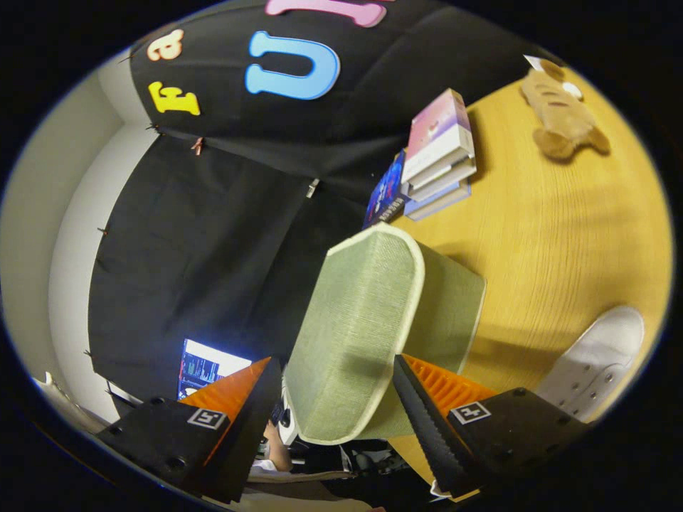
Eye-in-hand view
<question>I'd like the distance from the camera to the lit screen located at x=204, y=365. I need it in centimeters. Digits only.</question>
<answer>73.5</answer>
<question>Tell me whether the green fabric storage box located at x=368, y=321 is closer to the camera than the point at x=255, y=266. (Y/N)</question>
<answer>Y.</answer>
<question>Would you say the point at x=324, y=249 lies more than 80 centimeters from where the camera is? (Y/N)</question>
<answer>Y.</answer>
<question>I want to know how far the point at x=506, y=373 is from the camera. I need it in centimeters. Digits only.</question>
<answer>16.9</answer>
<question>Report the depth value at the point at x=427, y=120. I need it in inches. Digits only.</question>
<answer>14.7</answer>
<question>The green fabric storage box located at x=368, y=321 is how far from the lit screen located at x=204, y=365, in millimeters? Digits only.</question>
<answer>921</answer>
